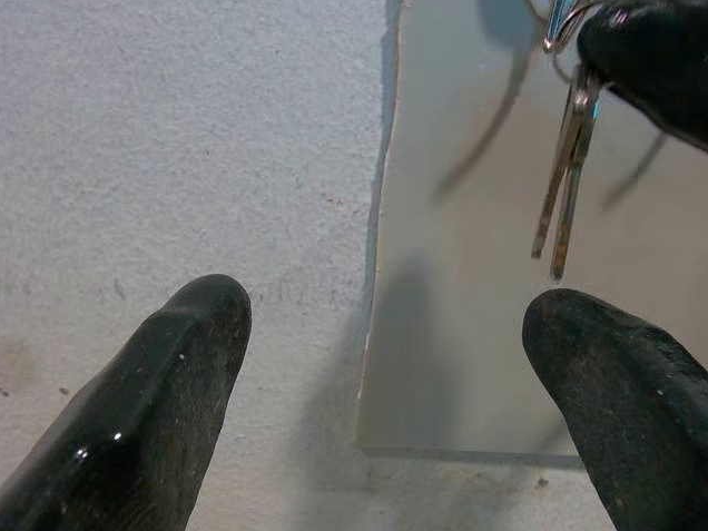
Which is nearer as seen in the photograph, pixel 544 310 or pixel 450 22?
pixel 544 310

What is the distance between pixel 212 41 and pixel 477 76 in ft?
0.291

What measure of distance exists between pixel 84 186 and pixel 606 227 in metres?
0.188

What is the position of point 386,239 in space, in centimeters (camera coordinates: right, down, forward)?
(1.2, -0.9, 16.6)

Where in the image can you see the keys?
(569, 189)

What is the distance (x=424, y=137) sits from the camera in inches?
6.17

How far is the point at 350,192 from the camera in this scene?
0.162 m

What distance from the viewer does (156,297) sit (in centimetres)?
17.0

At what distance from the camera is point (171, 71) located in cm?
15.0

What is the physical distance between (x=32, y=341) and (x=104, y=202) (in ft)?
0.207

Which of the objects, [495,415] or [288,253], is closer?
[288,253]

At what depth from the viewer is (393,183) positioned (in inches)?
6.32

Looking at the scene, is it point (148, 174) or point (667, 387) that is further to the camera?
point (148, 174)

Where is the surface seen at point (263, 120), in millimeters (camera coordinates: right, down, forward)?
(-31, -50, 155)

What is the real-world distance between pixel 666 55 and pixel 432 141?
2.80 inches

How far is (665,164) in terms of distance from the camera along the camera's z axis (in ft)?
0.528

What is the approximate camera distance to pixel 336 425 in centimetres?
18.9

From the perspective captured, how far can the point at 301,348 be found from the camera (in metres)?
0.178
